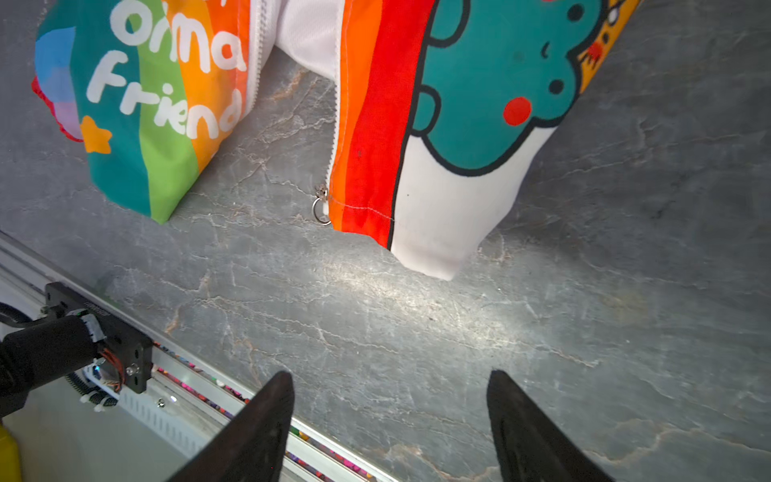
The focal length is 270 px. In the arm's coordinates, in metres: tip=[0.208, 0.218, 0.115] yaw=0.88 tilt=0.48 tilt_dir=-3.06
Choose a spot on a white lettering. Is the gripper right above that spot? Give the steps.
White lettering: at (103, 77)
Spot straight below the gripper: (436, 288)
Gap right in the image ≈ -0.216 m
Gap up in the image ≈ 0.134 m
Image right, in the arm's axes = (cos(yaw), sin(yaw)) = (cos(0.88), sin(0.88)) = (0.637, 0.771)
Image up, in the arm's axes = (-sin(yaw), cos(yaw)) = (-0.771, 0.637)
Move = gap right × image right + gap up × image up = -0.216 × (0.637, 0.771) + 0.134 × (-0.771, 0.637) = (-0.241, -0.081) m
Goal = tip + move = (0.208, 0.218) + (-0.241, -0.081) = (-0.033, 0.137) m
Length of the move = √((-0.241)² + (-0.081)²) = 0.254 m
Lined up (within 0.02 m)? 0.254 ≥ 0.02, so no
